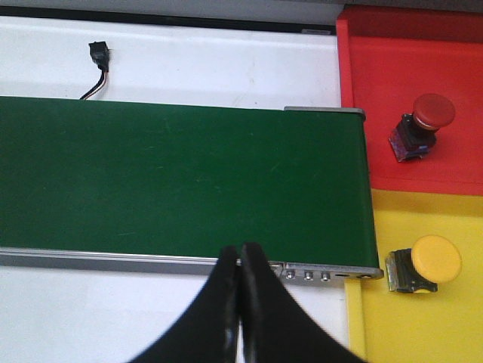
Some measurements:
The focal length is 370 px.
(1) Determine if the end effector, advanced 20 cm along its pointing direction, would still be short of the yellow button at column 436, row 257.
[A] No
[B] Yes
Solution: [A]
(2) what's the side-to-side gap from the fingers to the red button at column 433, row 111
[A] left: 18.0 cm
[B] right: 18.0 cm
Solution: [B]
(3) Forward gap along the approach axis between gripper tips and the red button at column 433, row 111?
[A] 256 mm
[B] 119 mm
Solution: [A]
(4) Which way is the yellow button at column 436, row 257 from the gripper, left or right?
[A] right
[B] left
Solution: [A]
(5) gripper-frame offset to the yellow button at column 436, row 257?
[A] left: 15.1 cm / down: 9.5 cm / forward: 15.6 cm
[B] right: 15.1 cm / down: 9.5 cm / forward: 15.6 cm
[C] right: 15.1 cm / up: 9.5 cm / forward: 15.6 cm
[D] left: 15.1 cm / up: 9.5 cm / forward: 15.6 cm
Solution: [B]
